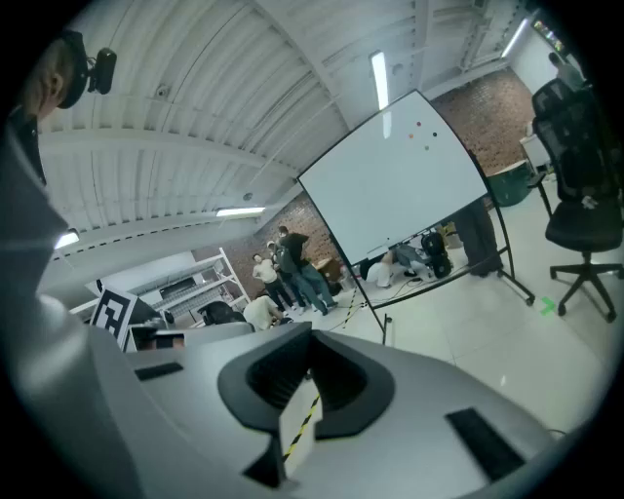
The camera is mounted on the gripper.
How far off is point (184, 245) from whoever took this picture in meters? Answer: 2.73 meters
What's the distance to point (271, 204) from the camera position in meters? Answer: 4.01 meters
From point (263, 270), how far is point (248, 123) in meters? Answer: 2.90 meters
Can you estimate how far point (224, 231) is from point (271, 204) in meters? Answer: 1.50 meters
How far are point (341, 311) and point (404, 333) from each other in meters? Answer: 1.28 meters
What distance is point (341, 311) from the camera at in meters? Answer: 2.36 meters
